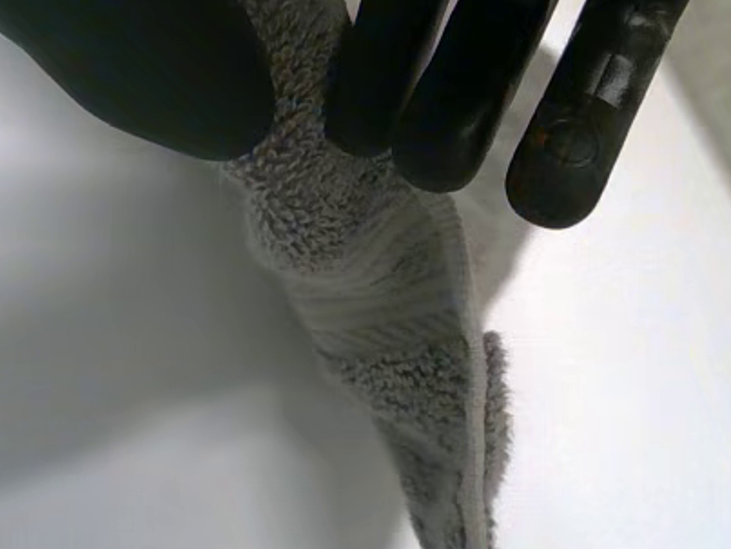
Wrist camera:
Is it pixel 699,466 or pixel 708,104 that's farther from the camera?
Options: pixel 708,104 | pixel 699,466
pixel 708,104
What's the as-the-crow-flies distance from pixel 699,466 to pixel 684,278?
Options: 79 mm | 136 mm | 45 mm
136 mm
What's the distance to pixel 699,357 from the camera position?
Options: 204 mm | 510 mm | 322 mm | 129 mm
510 mm
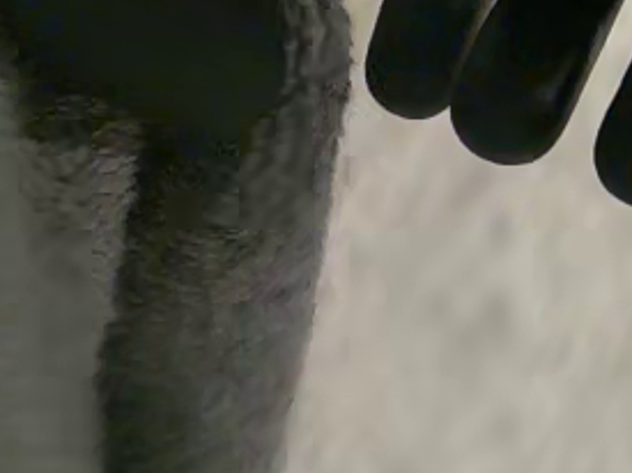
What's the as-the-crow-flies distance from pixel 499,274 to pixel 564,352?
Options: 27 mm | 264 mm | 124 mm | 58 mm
58 mm
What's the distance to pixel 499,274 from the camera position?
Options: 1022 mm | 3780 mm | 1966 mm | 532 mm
532 mm
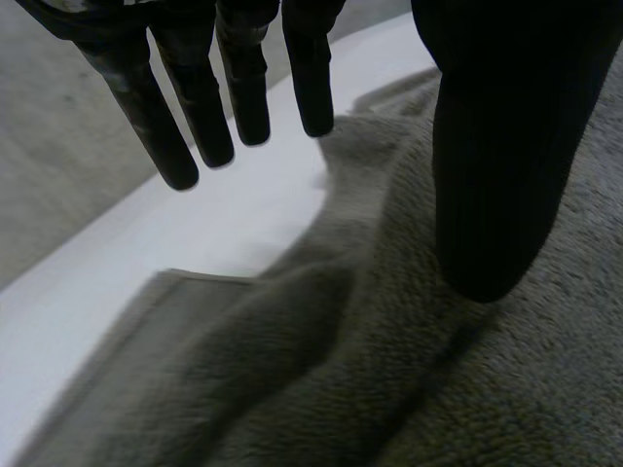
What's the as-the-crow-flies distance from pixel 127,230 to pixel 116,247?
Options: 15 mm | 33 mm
33 mm
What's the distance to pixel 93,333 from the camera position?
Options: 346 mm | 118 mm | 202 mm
346 mm
